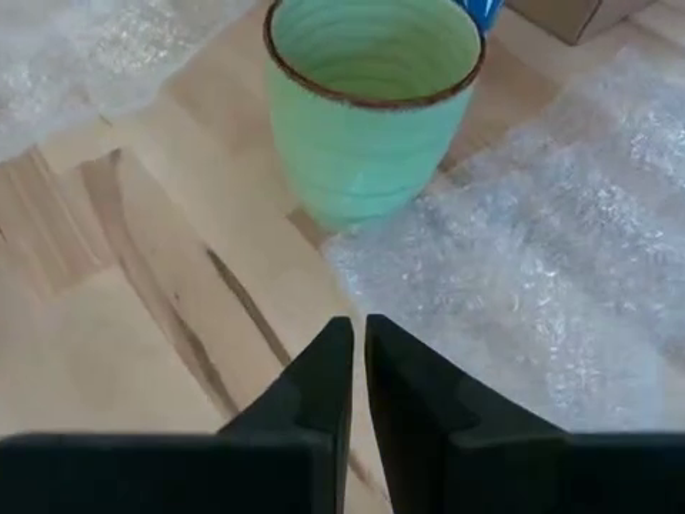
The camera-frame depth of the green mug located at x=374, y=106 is 6.0 inches.
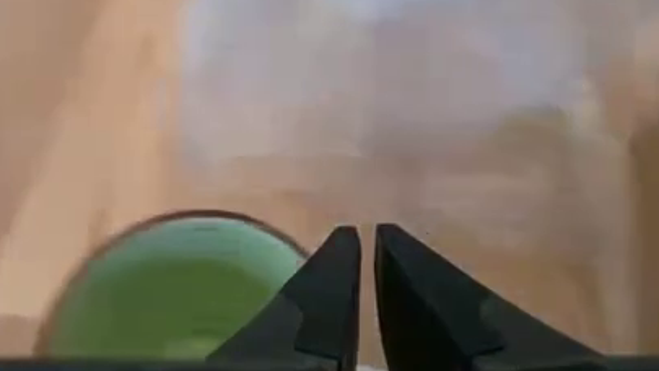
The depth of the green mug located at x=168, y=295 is 6.7 inches.
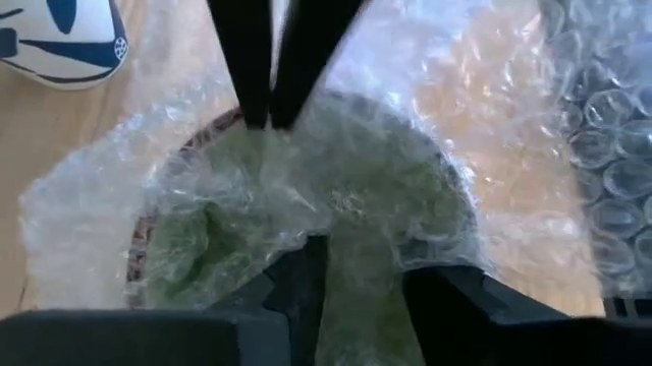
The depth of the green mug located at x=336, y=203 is 3.7 inches.
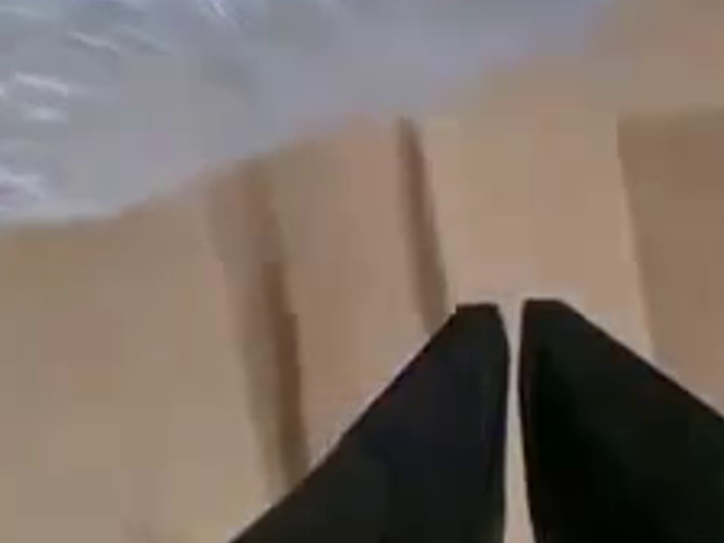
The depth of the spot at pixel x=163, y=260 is 7.5 inches.
